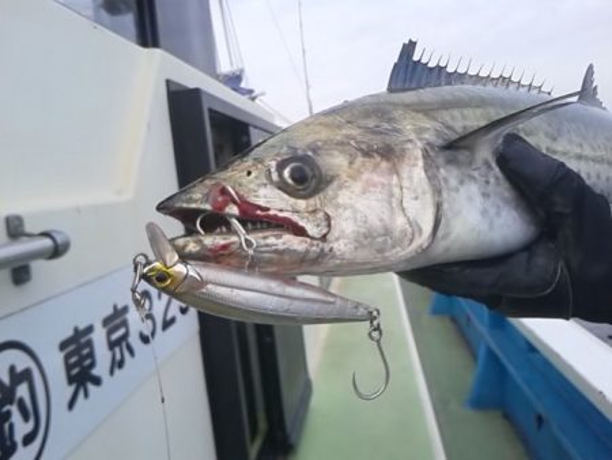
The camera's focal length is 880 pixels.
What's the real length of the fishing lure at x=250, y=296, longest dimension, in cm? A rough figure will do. ~11 centimetres.
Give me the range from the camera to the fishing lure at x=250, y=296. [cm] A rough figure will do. ~36 centimetres.
